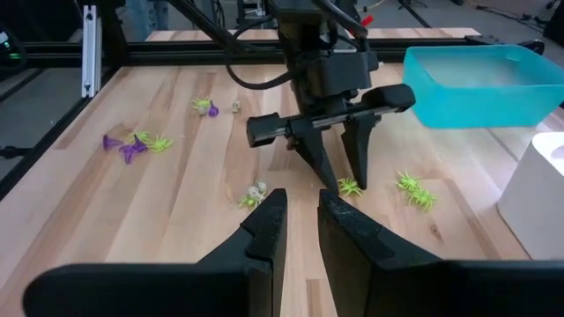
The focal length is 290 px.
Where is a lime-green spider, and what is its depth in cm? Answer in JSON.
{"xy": [349, 187], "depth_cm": 31.2}
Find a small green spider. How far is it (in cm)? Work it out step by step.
Position in the image: (424, 198)
Edges: (410, 193), (432, 203)
Span in the image = √((432 − 410)² + (203 − 193)²) = 24 px
True span ≈ 2.4 cm
Distance = focal length × true span ÷ span in the image = 290 × 2.4 ÷ 24 = 29.0 cm
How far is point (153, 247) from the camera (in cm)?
26.0
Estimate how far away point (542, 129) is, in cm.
38.5
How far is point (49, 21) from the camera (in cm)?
261.5
